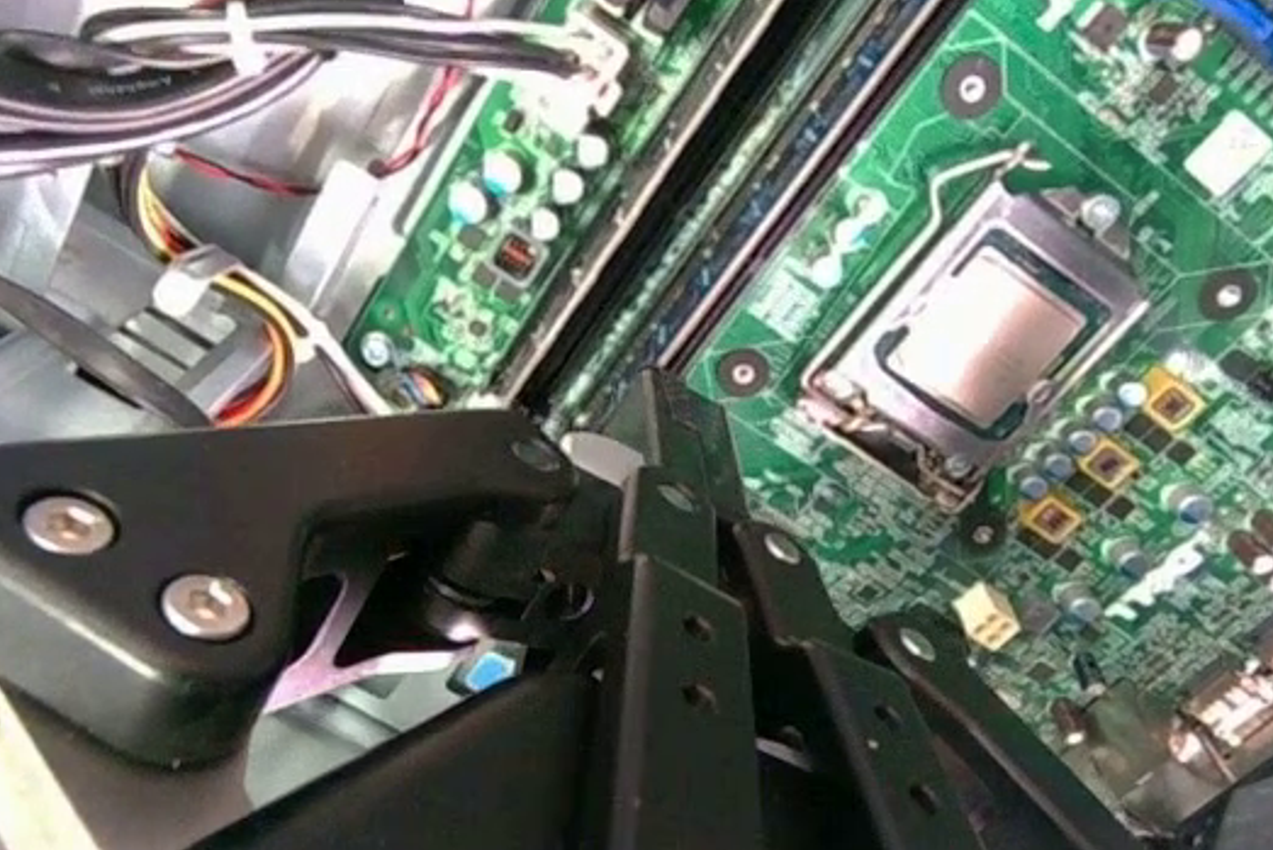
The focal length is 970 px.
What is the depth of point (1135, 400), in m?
0.21
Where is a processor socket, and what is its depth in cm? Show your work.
Pixel: (948, 364)
Opposite edges: (863, 449), (1083, 229)
Size in the image = √((1083 - 863)² + (449 - 229)²) = 311 px
Real size ≈ 6.6 cm
Depth = focal length × real size / size in the image = 970 × 6.6 / 311 = 20.6 cm
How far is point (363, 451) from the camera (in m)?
0.10
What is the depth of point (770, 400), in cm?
22.7
